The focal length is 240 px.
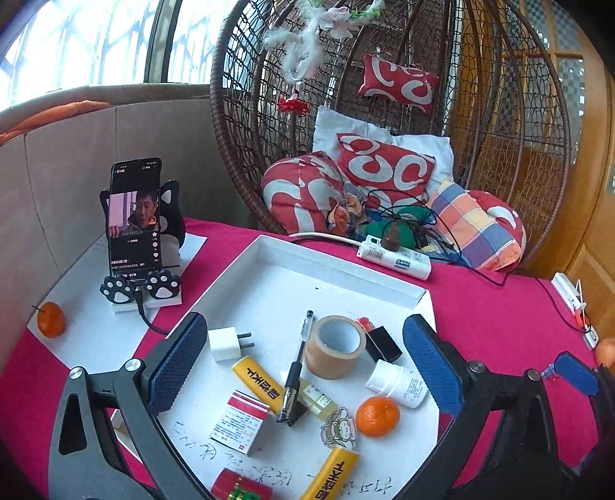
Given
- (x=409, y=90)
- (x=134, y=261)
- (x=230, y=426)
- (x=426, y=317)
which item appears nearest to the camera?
(x=230, y=426)

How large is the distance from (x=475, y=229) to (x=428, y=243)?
0.139 metres

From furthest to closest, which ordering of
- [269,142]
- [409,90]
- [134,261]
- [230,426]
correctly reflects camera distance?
1. [409,90]
2. [269,142]
3. [134,261]
4. [230,426]

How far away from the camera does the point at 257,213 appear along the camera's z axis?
0.429m

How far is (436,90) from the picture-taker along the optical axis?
2.268ft

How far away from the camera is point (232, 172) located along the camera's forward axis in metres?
0.395

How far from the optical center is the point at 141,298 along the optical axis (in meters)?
0.229

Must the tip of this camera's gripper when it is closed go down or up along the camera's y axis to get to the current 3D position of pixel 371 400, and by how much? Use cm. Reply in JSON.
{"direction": "down", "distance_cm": 9.8}

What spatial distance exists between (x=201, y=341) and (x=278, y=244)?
237 millimetres

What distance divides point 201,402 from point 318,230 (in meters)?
0.337

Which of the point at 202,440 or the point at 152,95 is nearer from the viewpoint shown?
the point at 202,440

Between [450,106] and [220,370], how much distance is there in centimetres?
118.2

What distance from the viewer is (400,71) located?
64.8 cm

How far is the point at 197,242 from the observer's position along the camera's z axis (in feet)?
1.195

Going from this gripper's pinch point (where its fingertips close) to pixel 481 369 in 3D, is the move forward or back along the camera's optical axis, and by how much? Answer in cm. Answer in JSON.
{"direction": "back", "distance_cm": 7.1}

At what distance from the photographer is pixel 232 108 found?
1.358 ft

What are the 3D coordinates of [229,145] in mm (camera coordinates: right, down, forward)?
(-135, -191, 381)

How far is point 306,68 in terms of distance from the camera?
1.407 ft

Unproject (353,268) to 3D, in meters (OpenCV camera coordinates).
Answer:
(0.066, 0.022, 0.316)

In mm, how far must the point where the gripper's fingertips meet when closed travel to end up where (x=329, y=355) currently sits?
83

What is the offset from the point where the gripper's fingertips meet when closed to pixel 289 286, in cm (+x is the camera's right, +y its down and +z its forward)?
(-2.0, 1.1, 18.4)

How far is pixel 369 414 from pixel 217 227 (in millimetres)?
370

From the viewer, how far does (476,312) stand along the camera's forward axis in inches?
12.50

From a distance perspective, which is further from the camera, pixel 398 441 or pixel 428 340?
pixel 398 441

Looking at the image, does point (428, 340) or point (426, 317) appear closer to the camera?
point (428, 340)

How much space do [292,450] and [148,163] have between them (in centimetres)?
35.3

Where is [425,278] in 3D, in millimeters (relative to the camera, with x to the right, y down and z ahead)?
(205, 44, 363)
